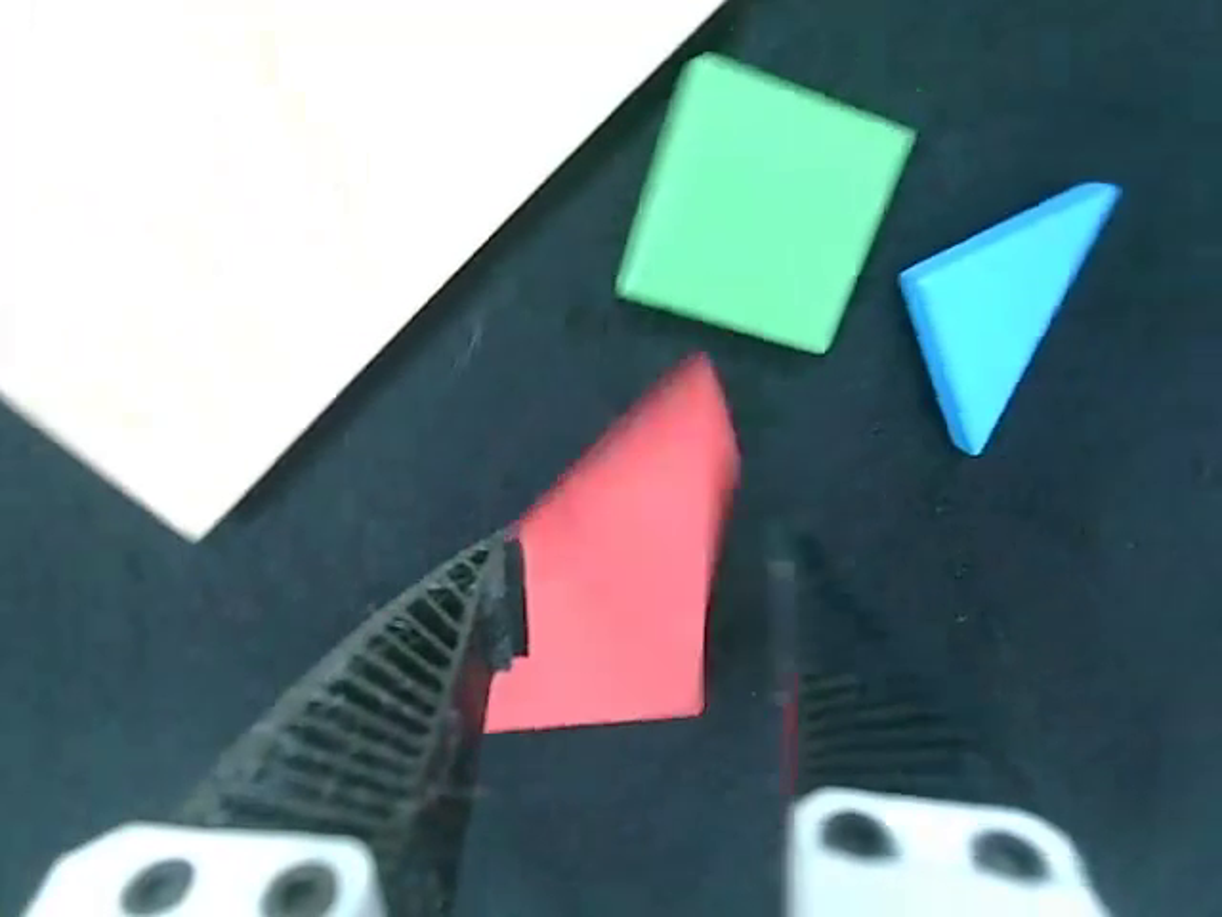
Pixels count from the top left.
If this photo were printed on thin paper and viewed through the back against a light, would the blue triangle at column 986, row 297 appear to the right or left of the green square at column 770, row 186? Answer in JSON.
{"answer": "left"}
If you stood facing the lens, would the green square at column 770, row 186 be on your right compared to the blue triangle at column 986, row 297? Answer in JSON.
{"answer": "yes"}
